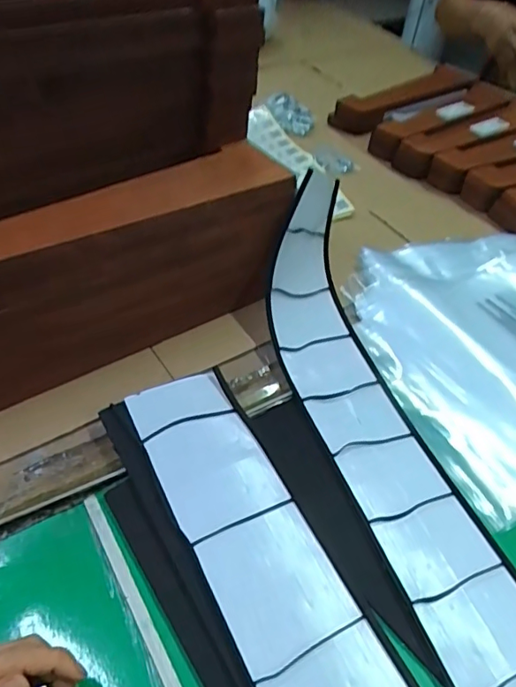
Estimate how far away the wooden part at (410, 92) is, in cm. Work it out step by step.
Opposite edges: (329, 124), (476, 76)
True size ~ 28.5 cm
Size in pixels = sqrt((476 - 329)**2 + (124 - 76)**2) = 155 px
Focal length ~ 520 px
Distance from the camera = focal length * true size / size in pixels = 520 * 28.5 / 155 = 95.6 cm
